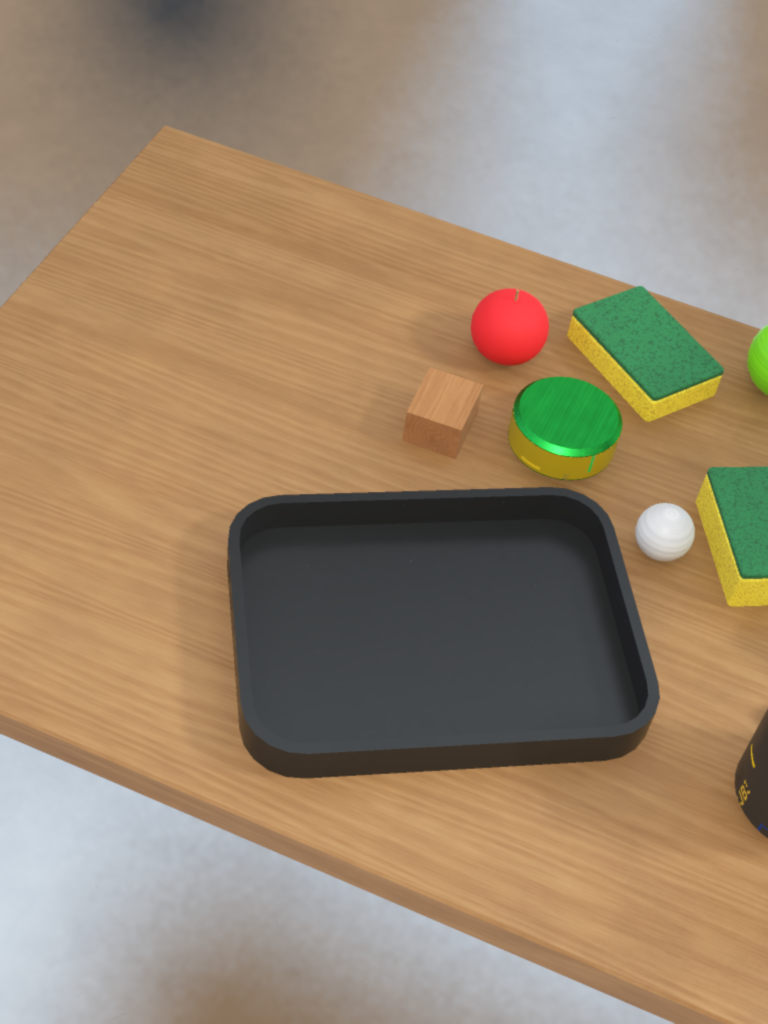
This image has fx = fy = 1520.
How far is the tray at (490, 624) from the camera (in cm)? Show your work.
True span ≈ 28.0 cm
Endpoints: (233, 640), (639, 616)
Span in the image = √((639 − 233)² + (640 − 616)²) = 407 px
Depth = focal length × true span / span in the image = 1520 × 28.0 / 407 = 104.6 cm
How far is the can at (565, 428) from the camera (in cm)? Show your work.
True span ≈ 8.3 cm
Endpoints: (512, 411), (616, 445)
Span in the image = √((616 − 512)² + (445 − 411)²) = 109 px
Depth = focal length × true span / span in the image = 1520 × 8.3 / 109 = 115.7 cm
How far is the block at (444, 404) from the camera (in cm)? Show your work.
True span ≈ 6.2 cm
Endpoints: (430, 449), (454, 375)
Span in the image = √((454 − 430)² + (449 − 375)²) = 78 px
Depth = focal length × true span / span in the image = 1520 × 6.2 / 78 = 120.8 cm
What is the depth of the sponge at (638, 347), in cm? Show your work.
True span ≈ 11.8 cm
Endpoints: (594, 302), (693, 403)
Span in the image = √((693 − 594)² + (403 − 302)²) = 141 px
Depth = focal length × true span / span in the image = 1520 × 11.8 / 141 = 127.2 cm
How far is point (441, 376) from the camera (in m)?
1.180
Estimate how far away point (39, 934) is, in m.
1.638
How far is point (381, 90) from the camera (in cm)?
270.9
